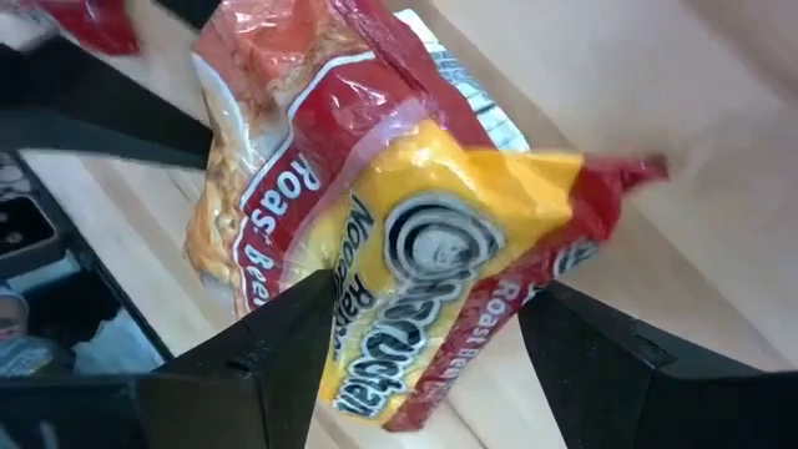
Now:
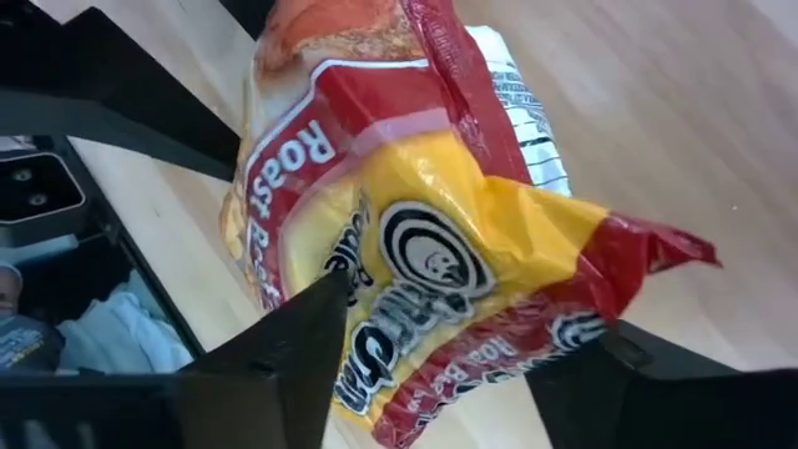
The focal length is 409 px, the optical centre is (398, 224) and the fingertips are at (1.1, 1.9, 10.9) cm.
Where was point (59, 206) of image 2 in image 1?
[33, 241]
